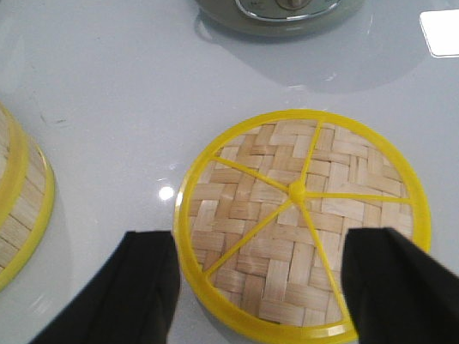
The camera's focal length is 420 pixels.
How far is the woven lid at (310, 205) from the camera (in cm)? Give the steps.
True size ≈ 22.0 cm
Edges: (219, 318), (371, 130)
Apparent size = √((371 - 219)² + (318 - 130)²) = 242 px
Depth = focal length × true size / apparent size = 420 × 22.0 / 242 = 38.2 cm
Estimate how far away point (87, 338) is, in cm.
7.4
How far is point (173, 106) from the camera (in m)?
0.472
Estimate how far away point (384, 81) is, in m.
0.471
